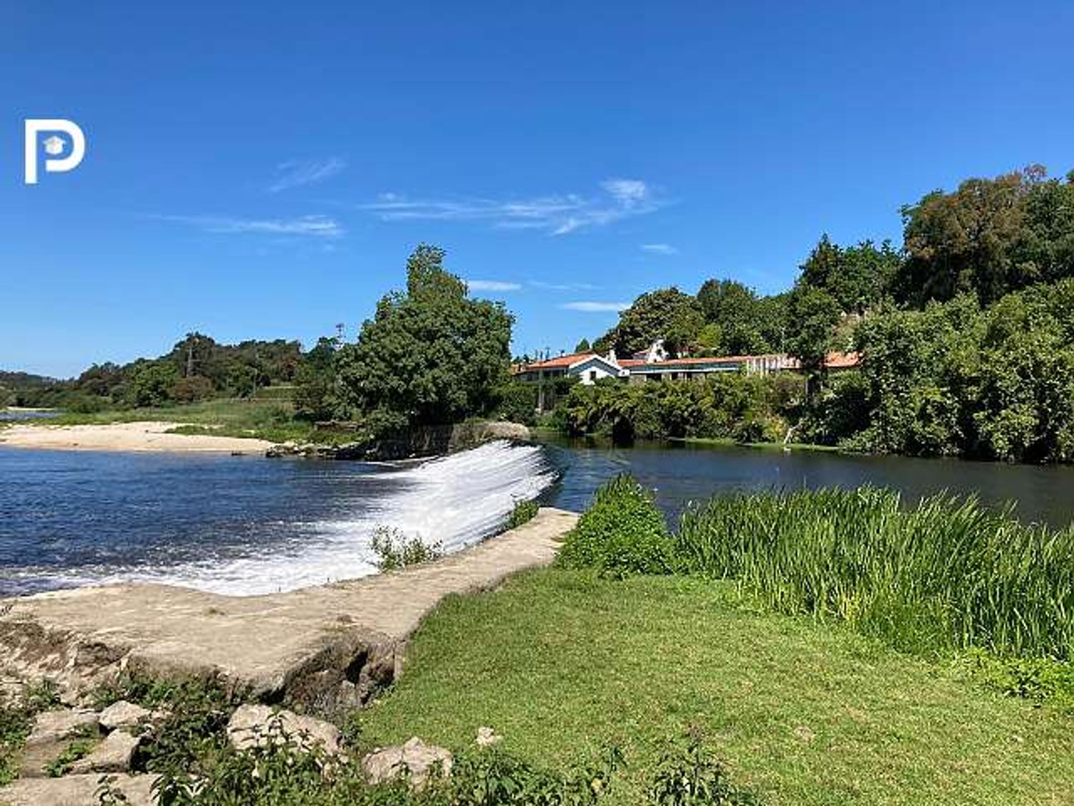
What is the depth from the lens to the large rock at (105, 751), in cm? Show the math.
Edges: (74, 774), (126, 730)
Actual size parallel to the image plane ≈ 35.4 cm
Size in the image = √((126 − 74)² + (774 − 730)²) = 68 px
Focal length ≈ 820 px
Depth = focal length × actual size / size in the image = 820 × 35.4 / 68 = 426.9 cm
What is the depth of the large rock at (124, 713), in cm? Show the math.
Edges: (98, 719), (150, 712)
Actual size parallel to the image plane ≈ 31.3 cm
Size in the image = √((150 − 98)² + (719 − 712)²) = 52 px
Depth = focal length × actual size / size in the image = 820 × 31.3 / 52 = 493.6 cm
